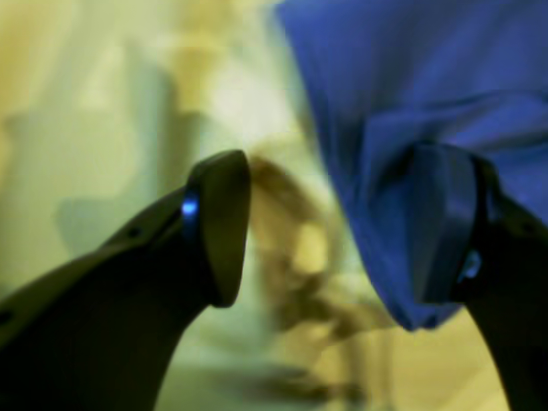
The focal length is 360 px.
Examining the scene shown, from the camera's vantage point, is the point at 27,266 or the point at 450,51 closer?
the point at 450,51

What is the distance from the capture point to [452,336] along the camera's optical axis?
0.174 m

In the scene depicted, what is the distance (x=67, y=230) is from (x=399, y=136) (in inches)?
5.67

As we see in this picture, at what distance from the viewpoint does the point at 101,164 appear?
0.157 m

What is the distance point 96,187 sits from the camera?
16.1cm

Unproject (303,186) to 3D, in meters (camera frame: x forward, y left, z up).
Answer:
(0.152, -0.013, 0.008)

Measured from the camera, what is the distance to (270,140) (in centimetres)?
14.5

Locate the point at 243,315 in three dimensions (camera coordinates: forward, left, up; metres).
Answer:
(0.175, 0.013, -0.052)

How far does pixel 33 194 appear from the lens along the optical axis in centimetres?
16.4

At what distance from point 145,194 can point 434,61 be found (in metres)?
0.127

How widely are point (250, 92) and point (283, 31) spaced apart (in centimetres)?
2.5

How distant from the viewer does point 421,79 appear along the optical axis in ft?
0.434

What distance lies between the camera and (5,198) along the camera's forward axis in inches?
6.53

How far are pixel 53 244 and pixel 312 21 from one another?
14.1 cm

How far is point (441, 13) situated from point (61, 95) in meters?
0.142

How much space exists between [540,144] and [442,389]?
14.0 cm

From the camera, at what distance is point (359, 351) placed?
7.12 inches

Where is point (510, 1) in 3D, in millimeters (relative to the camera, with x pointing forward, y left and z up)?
(119, -86, 75)

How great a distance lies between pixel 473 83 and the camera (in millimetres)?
131
